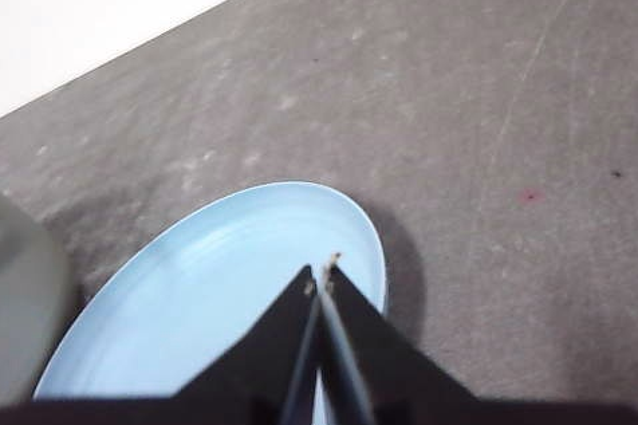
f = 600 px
How far should the end effector advance along its axis to be level with the blue plate seen at column 200, row 283?
[a] 188 millimeters
[b] 308 millimeters
a

How far above or below the gripper's pointing line is the blue plate seen at column 200, row 283 in the wrist camera image?
[a] 120 millimeters up
[b] 120 millimeters down
b

Would lining up on the blue plate seen at column 200, row 283 mean heading right?
[a] Yes
[b] No
b

